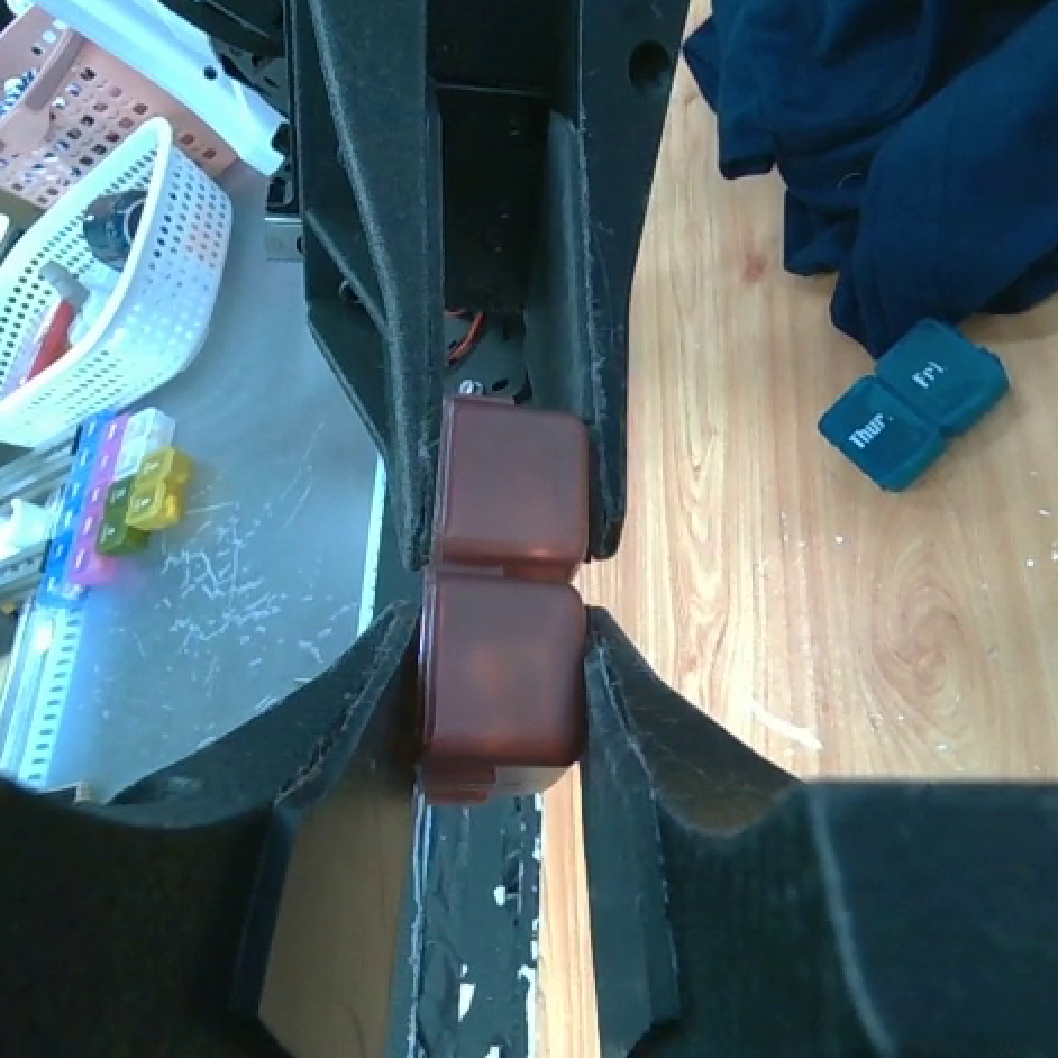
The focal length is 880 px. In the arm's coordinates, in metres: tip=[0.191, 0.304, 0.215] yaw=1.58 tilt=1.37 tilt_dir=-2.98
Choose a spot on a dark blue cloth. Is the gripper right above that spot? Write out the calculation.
Dark blue cloth: at (958, 131)
Spot straight below the gripper: (866, 782)
Offset right in the image ≈ 0.082 m
Offset up in the image ≈ 0.196 m
Image right, in the arm's axes = (cos(yaw), sin(yaw)) = (cos(1.58), sin(1.58)) = (-0.009, 1.000)
Image up, in the arm's axes = (-sin(yaw), cos(yaw)) = (-1.000, -0.009)
Move = offset right × image right + offset up × image up = 0.082 × (-0.009, 1.000) + 0.196 × (-1.000, -0.009) = (-0.197, 0.080) m
New position = tip + move = (0.191, 0.304) + (-0.197, 0.080) = (-0.006, 0.384) m
Length of the move = √((-0.197)² + 0.080²) = 0.213 m
Lined up (within 0.02 m)? 0.213 ≥ 0.02, so no
